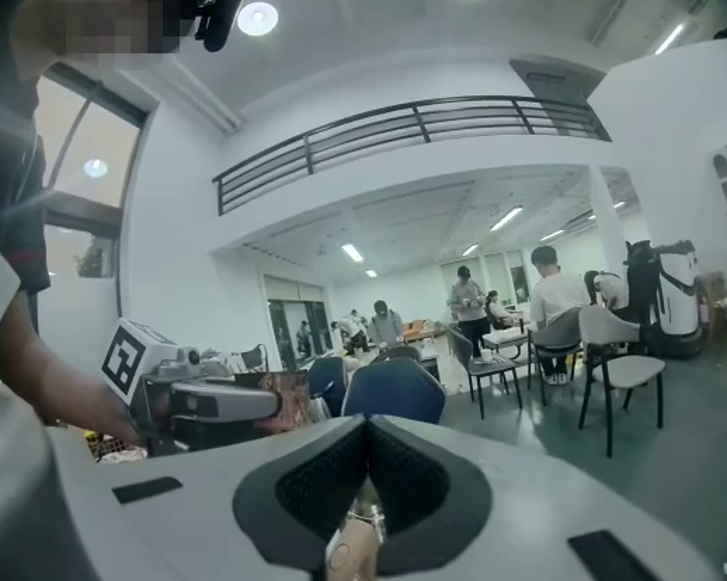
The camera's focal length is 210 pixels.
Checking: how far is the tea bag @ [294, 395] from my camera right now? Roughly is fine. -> about 0.2 m
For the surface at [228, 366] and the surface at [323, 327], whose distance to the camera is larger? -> the surface at [323, 327]
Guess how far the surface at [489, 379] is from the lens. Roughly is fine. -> about 2.2 m
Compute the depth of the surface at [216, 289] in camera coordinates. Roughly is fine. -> about 2.7 m
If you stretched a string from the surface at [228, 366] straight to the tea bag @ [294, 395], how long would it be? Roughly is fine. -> about 2.3 m
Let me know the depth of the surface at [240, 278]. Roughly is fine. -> about 3.3 m
